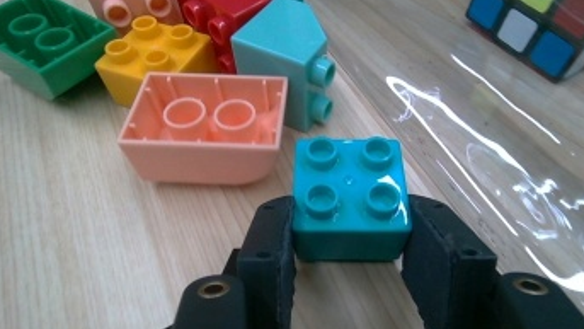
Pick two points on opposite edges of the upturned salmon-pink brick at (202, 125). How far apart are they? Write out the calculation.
Actual size ≈ 3.6 cm
Edge pixels: (200, 182), (205, 73)
Size in the image = √((205 - 200)² + (182 - 73)²) = 109 px
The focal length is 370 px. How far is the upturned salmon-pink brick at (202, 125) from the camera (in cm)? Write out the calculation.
Distance = focal length · actual size / size in the image = 370 · 3.6 / 109 = 12.2 cm
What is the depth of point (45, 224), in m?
0.119
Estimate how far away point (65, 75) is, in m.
0.132
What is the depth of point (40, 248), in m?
0.115
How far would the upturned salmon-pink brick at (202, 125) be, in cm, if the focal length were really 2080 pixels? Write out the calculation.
Distance = focal length · actual size / size in the image = 2080 · 3.6 / 109 = 68.7 cm
